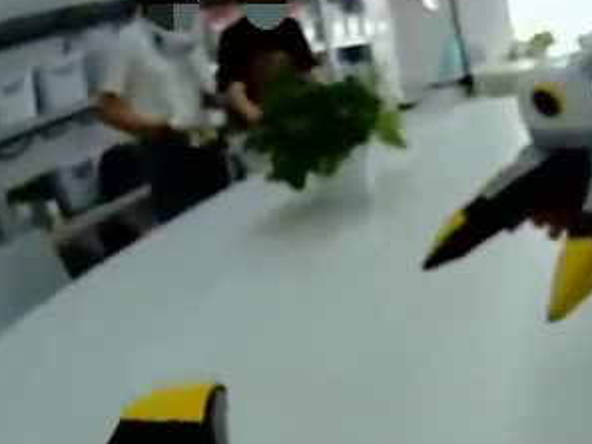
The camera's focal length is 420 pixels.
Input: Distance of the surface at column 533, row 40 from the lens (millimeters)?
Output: 3427
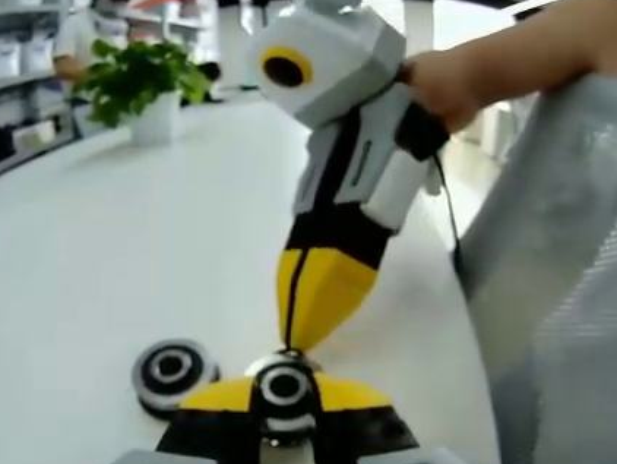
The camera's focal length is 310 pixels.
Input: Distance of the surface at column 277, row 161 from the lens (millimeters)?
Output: 490
